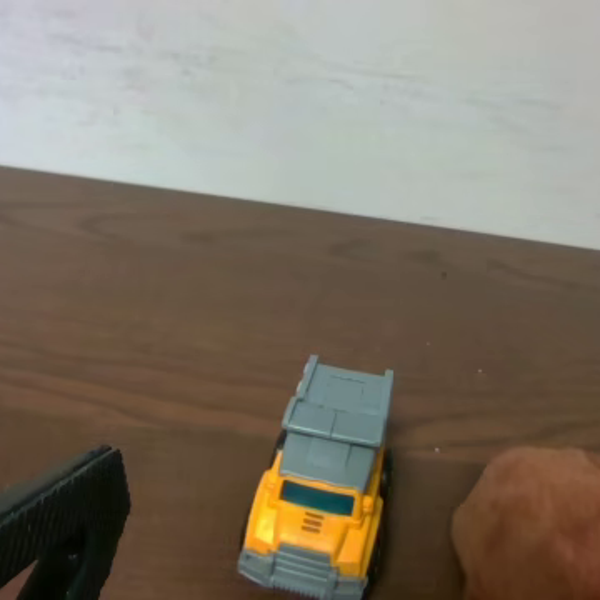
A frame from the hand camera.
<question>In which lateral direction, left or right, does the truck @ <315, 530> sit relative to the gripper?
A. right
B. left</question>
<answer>B. left</answer>
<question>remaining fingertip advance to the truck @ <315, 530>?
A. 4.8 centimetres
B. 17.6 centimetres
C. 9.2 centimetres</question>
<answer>C. 9.2 centimetres</answer>
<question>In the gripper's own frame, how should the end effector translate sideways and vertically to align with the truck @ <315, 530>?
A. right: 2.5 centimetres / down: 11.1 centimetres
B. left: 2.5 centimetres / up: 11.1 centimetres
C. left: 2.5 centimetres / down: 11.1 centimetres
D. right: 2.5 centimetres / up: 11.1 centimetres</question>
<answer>C. left: 2.5 centimetres / down: 11.1 centimetres</answer>
